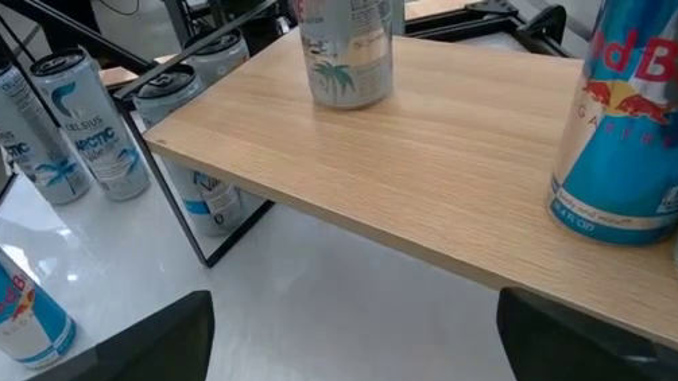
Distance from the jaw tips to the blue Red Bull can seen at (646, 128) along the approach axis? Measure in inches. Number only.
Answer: 2.3
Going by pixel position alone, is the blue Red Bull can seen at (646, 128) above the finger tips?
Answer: yes
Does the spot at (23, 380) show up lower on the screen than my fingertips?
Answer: yes
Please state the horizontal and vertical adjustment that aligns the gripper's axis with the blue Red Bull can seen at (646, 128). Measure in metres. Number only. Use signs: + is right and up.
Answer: (+0.103, +0.039)
